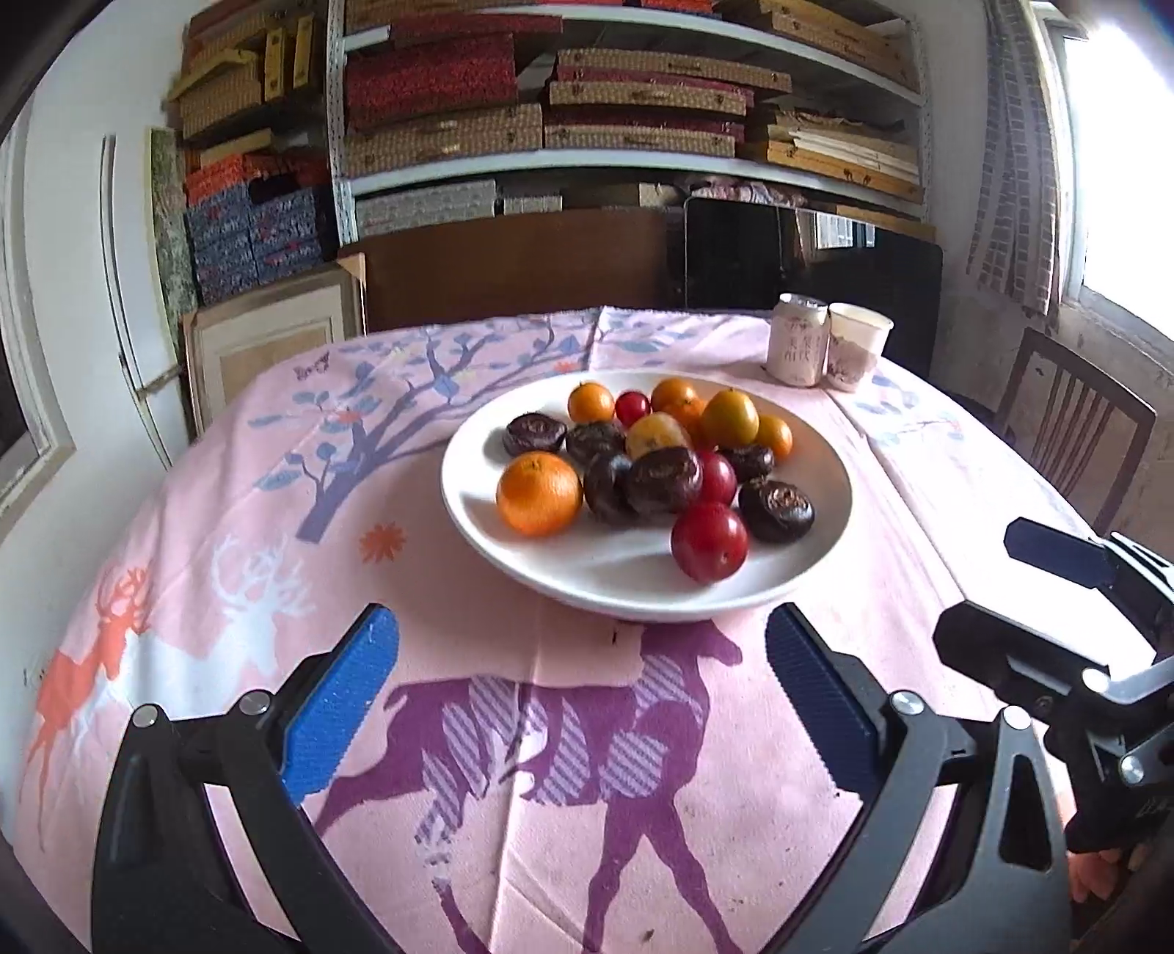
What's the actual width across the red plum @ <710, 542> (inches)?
1.5 in

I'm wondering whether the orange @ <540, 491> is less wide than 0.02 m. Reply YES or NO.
NO

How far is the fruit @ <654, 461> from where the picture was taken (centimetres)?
22.9 cm

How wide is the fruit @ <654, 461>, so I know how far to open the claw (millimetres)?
40 mm

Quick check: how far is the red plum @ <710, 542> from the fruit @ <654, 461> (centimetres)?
5.1 cm

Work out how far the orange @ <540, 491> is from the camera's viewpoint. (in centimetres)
22.9 cm

